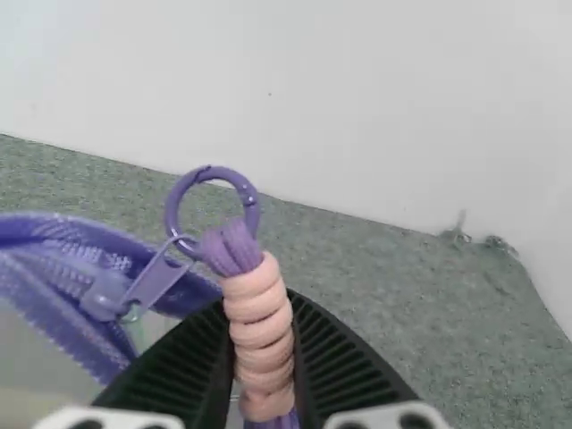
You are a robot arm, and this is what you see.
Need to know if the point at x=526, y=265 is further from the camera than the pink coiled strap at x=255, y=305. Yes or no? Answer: Yes
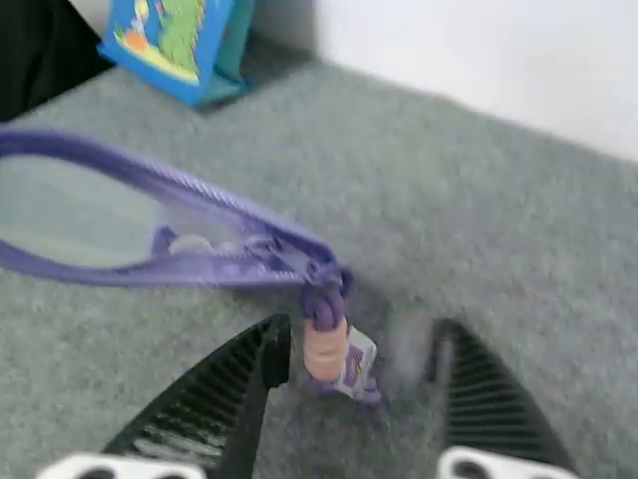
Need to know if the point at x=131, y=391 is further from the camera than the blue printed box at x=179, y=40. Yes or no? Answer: No
